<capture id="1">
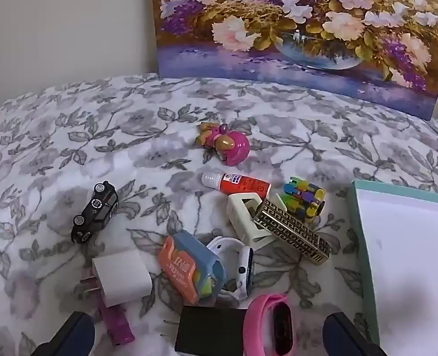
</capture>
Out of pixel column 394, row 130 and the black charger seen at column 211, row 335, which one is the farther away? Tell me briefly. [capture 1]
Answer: Pixel column 394, row 130, I'd say.
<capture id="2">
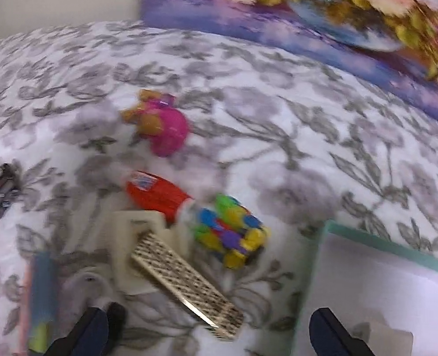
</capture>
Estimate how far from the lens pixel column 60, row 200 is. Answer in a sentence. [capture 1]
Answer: That's 29.8 cm.
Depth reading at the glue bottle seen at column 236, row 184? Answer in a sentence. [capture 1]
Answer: It's about 28.5 cm away.
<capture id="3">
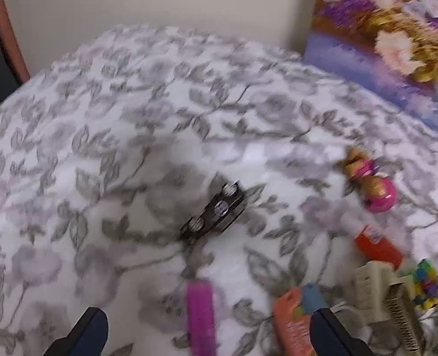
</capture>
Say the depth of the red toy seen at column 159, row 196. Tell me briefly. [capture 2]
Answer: 18.8 cm.
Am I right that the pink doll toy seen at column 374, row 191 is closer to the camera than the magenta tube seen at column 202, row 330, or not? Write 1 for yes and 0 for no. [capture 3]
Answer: 0
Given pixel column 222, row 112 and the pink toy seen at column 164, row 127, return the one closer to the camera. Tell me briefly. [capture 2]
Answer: Looks like the pink toy seen at column 164, row 127.
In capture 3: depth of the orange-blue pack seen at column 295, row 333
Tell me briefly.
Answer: Looks like 16.0 cm.
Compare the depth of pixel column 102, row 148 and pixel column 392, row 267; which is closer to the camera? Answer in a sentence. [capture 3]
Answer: Pixel column 392, row 267 is nearer the lens.
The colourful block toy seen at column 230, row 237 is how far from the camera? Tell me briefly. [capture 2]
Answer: 15.8 cm, roughly.
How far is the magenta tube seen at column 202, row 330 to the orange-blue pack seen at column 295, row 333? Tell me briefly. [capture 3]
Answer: Roughly 7.1 cm.
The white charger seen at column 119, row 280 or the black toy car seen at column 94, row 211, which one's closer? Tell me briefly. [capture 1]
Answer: Closer: the white charger
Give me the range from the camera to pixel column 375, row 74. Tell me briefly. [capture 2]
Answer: Close to 33.2 cm.
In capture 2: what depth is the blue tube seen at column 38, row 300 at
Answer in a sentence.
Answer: I'd say 11.7 cm.
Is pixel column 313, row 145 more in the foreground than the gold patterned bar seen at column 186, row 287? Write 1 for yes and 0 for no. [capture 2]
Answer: 0
